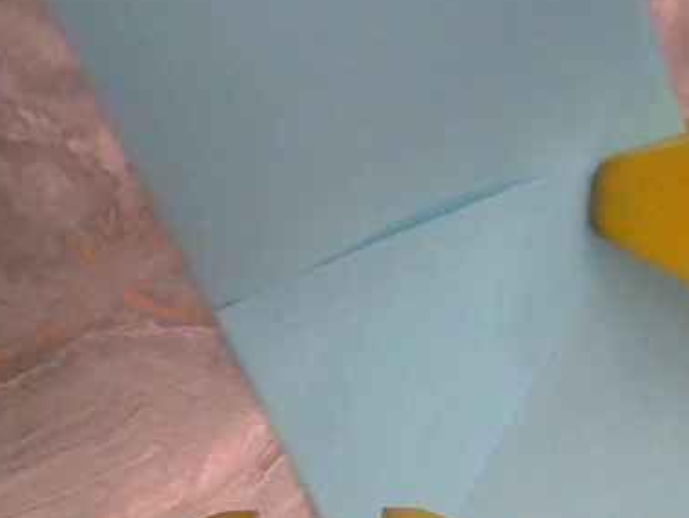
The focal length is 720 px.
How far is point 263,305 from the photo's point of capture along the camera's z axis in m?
0.15

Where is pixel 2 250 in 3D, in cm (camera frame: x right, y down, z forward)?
(-6.0, -0.1, 12.2)

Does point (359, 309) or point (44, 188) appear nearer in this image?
point (44, 188)

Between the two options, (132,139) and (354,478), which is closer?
(132,139)

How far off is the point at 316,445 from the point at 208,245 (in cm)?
5.2

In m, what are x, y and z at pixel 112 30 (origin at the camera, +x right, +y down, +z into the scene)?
(-0.044, -0.043, 0.133)

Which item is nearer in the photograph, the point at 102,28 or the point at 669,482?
the point at 102,28

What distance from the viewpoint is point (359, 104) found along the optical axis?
14.5 centimetres

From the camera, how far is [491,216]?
0.15 metres

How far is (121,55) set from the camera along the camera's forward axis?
5.27 inches

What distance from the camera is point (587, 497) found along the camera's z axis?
0.16m

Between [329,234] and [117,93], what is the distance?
50 mm

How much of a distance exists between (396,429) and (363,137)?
6.5cm

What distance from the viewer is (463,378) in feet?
0.52

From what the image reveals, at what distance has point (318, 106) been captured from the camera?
0.476ft

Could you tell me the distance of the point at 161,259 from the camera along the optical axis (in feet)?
0.46

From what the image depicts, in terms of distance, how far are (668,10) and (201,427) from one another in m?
0.20

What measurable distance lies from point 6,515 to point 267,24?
105 mm

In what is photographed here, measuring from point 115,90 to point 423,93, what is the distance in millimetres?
60

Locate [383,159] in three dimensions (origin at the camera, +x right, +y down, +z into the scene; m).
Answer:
(0.008, -0.020, 0.147)

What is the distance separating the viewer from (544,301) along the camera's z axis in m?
0.15
